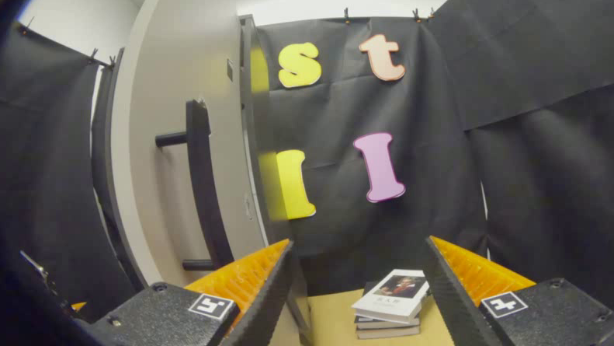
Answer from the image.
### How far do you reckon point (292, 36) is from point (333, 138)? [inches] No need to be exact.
approx. 23 in

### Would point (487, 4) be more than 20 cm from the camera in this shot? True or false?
true

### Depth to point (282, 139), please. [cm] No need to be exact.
approx. 97 cm

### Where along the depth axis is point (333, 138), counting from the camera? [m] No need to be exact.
approx. 0.95 m

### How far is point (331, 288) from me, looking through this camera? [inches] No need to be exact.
approx. 35 in

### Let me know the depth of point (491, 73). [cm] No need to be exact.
approx. 58 cm

